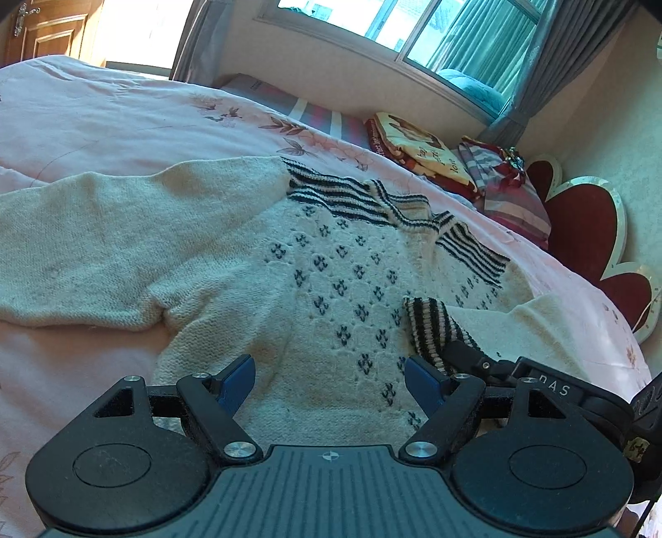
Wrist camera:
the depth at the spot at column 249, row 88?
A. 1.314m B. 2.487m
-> A
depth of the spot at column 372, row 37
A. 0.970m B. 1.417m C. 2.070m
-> B
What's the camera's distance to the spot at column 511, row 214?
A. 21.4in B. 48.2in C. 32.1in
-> B
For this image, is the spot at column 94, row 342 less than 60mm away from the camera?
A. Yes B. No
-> B
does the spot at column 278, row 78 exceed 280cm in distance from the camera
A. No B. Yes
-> A
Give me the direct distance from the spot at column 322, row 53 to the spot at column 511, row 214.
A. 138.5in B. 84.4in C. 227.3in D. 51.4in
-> D
